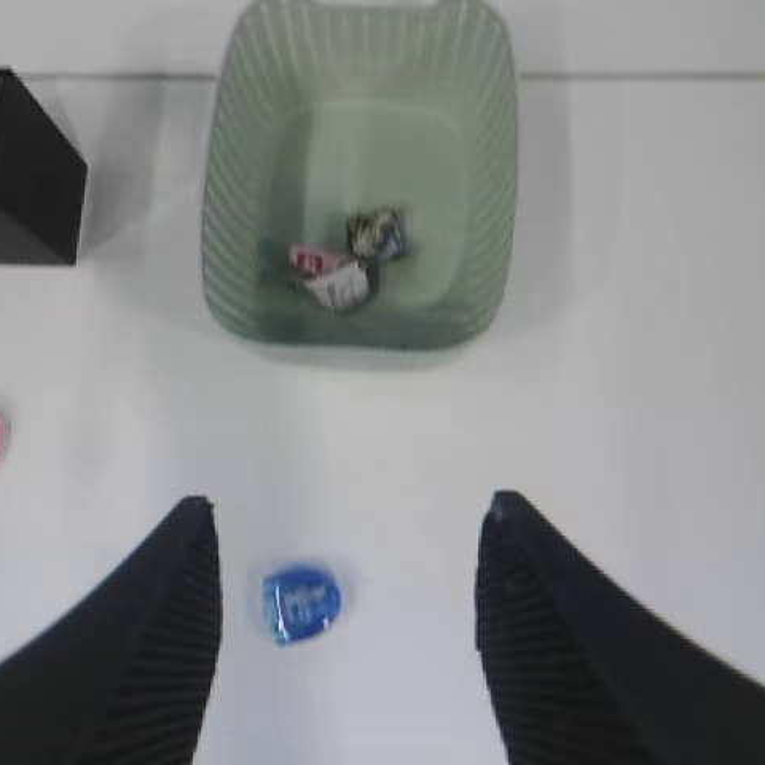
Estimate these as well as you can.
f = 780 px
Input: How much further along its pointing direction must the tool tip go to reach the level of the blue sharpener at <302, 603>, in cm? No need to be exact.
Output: Still 22 cm.
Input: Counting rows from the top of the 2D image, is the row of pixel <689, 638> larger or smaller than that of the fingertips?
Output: The row number is larger for pixel <689, 638>.
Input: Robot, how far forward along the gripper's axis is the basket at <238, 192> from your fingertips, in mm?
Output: The basket at <238, 192> is 347 mm ahead.
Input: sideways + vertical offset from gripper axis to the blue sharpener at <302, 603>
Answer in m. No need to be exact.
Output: The gripper should go 0.02 m left and 0.22 m down.
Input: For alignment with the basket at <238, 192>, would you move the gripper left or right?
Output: Left.
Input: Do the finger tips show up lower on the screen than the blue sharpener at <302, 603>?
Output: No.
